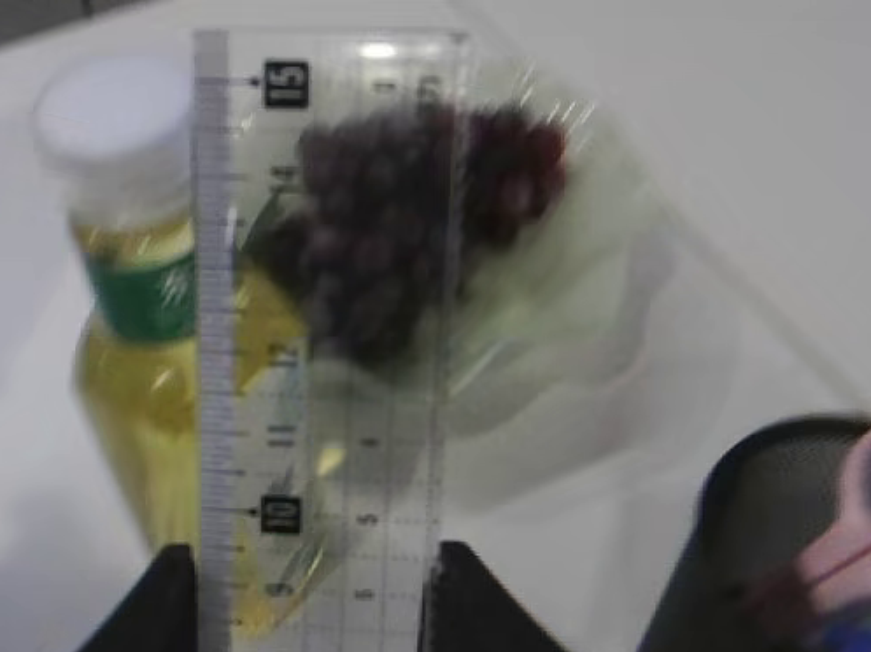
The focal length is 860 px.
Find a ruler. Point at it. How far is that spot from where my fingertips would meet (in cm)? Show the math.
Where the fingertips would meet: pixel (308, 567), depth ≈ 12.1 cm
Ruler: pixel (323, 451), depth ≈ 10.5 cm
Ahead = object depth − fingertip depth = 10.5 − 12.1 = -1.6 cm
Right of the fingertips ≈ 0.2 cm
Down from the fingertips ≈ -1.8 cm
Total distance = √(ahead² + right² + down²) = √((-1.6)² + 0.2² + (-1.8)²) = 2.4 cm
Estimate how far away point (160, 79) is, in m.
0.198
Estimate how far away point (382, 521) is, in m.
0.107
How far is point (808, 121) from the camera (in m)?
0.486
